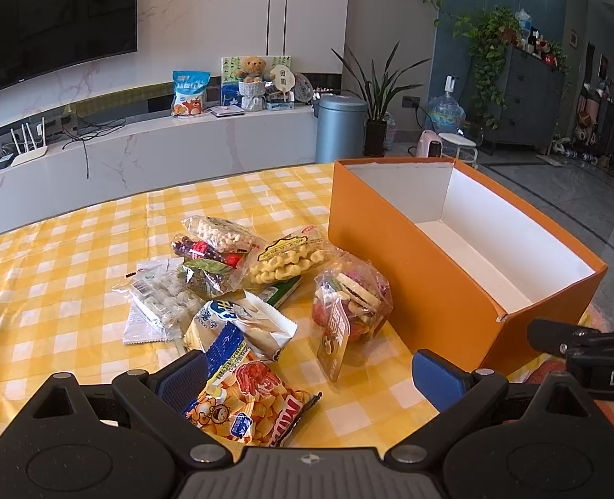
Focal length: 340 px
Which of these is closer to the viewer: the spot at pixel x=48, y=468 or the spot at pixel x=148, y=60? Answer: the spot at pixel x=48, y=468
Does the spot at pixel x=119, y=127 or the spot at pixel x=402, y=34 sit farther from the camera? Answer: the spot at pixel x=402, y=34
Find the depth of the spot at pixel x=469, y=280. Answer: 0.23 m
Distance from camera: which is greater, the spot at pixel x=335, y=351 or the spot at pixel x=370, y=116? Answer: the spot at pixel x=370, y=116
